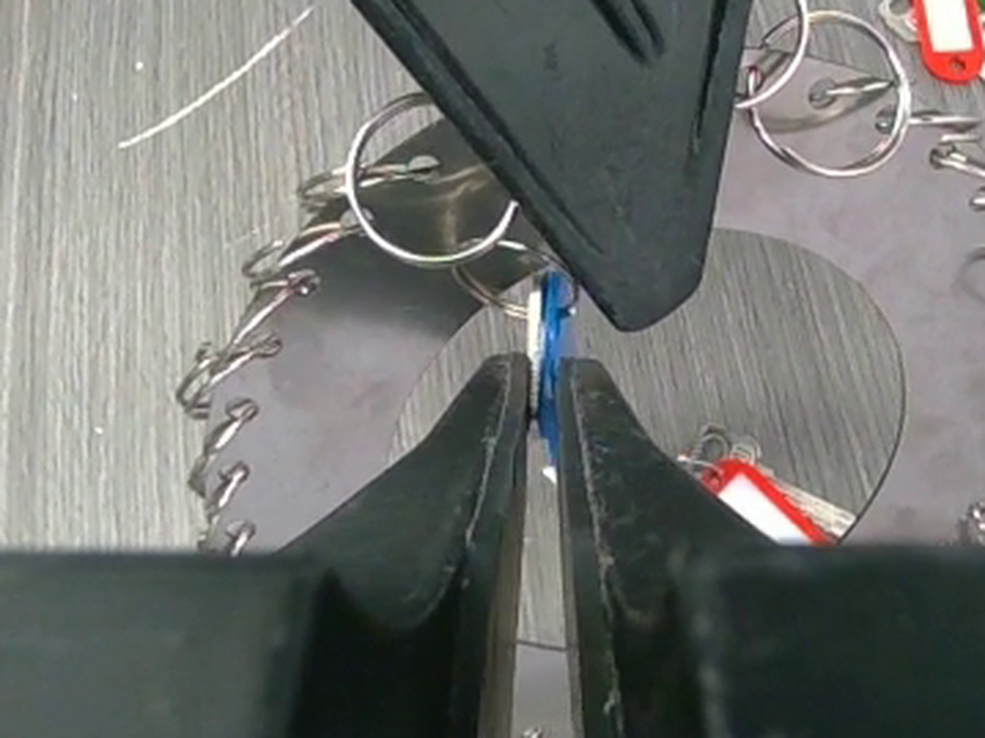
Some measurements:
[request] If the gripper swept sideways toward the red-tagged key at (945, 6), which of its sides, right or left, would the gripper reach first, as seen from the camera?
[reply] Left.
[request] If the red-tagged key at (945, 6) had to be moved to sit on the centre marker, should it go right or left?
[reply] Left.
